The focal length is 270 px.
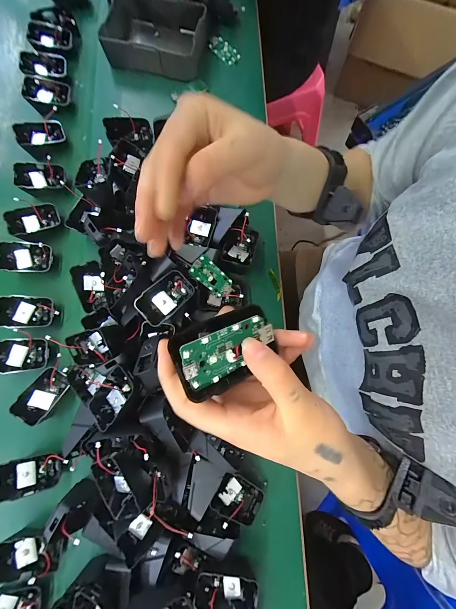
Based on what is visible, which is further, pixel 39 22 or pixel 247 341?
pixel 39 22

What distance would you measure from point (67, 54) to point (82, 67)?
0.095 feet

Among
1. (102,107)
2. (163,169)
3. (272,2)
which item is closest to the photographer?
(163,169)

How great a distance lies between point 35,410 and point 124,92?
20.70 inches

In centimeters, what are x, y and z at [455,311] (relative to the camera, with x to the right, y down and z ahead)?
(14.8, 0.5, 17.5)

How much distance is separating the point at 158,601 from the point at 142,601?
0.070 ft

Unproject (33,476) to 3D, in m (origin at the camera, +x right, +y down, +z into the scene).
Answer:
(-0.253, 0.224, 0.356)

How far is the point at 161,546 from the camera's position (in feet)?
1.017

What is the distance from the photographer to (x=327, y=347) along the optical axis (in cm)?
37.4

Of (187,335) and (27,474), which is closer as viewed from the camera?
(187,335)

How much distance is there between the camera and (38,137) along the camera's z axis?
1.485ft

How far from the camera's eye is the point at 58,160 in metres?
0.469

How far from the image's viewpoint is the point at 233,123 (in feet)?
0.576

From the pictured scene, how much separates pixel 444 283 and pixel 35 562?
531 mm

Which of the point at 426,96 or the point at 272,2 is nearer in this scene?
the point at 426,96

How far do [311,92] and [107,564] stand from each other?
111.7 centimetres

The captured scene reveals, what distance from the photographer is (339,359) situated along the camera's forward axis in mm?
341

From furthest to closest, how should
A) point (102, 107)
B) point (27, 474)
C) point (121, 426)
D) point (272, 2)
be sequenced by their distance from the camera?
1. point (272, 2)
2. point (102, 107)
3. point (27, 474)
4. point (121, 426)

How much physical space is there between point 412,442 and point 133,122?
53.8 cm

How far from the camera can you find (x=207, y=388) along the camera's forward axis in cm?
16.8

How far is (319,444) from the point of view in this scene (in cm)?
16.6

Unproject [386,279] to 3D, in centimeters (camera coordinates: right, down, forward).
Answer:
(13.5, -2.1, 23.0)

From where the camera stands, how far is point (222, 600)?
0.315 metres
